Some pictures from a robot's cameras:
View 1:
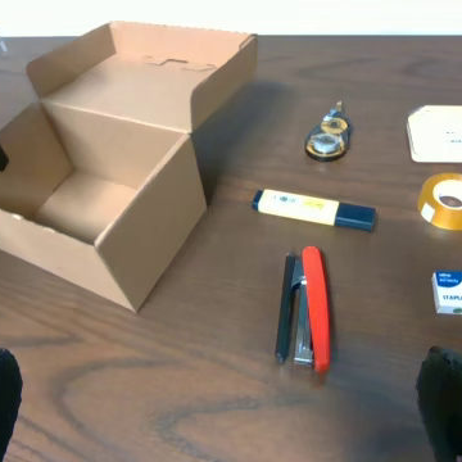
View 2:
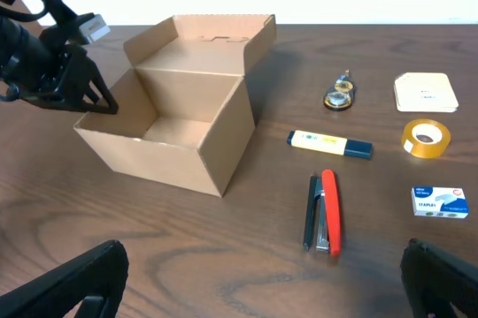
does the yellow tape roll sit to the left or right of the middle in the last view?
right
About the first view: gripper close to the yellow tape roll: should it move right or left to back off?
left
